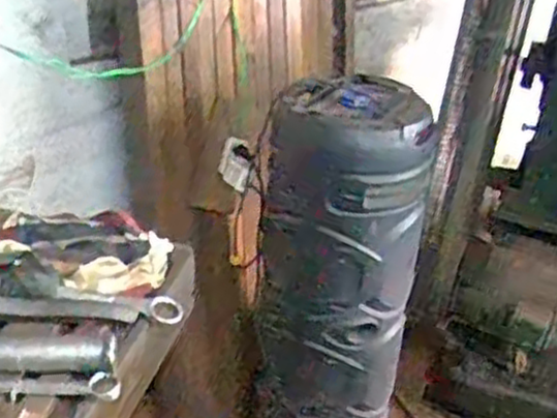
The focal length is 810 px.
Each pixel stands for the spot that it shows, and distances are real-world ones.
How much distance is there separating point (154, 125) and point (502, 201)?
0.908 metres

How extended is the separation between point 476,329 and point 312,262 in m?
0.638

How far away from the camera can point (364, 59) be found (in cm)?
232.4

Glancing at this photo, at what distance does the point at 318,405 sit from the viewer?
5.212ft

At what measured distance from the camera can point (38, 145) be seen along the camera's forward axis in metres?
1.655

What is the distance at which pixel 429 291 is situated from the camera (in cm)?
192.1

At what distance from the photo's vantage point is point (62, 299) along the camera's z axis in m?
0.736

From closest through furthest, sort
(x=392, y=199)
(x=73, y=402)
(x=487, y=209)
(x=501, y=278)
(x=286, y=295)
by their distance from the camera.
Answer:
(x=73, y=402) → (x=392, y=199) → (x=286, y=295) → (x=501, y=278) → (x=487, y=209)

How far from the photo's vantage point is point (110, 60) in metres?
1.658

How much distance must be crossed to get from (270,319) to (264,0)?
625mm

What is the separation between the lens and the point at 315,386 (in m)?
1.577

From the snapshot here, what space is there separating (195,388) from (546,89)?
3.784 ft

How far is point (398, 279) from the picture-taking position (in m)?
1.433

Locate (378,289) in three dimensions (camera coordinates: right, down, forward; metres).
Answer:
(0.176, 0.142, 1.442)

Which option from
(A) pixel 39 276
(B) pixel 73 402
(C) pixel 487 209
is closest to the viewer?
(B) pixel 73 402

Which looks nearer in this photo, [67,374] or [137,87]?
[67,374]

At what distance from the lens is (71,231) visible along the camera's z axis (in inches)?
33.92

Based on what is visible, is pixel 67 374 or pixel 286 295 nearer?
pixel 67 374

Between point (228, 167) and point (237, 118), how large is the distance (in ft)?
0.340

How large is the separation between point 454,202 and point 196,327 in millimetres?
762

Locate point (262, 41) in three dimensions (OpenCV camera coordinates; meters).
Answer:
(-0.033, -0.340, 1.658)

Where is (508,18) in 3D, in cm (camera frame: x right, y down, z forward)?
(48.9, -40.7, 178.6)
